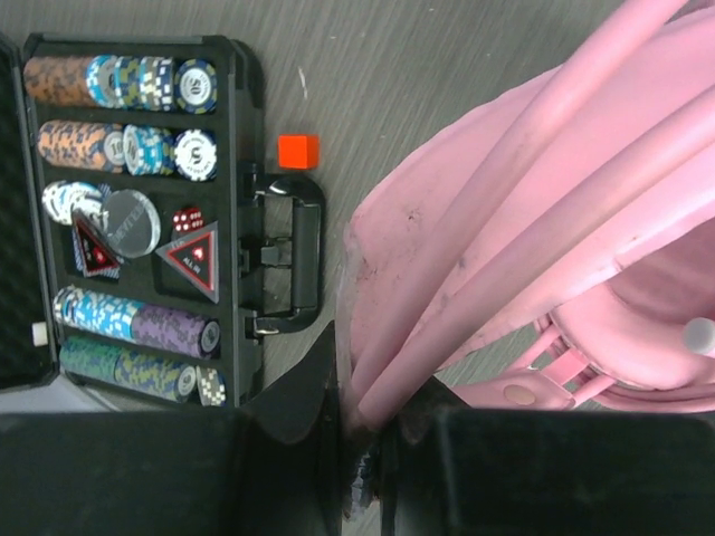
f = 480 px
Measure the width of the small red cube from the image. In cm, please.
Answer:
3.3 centimetres
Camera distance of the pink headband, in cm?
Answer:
9.0 centimetres
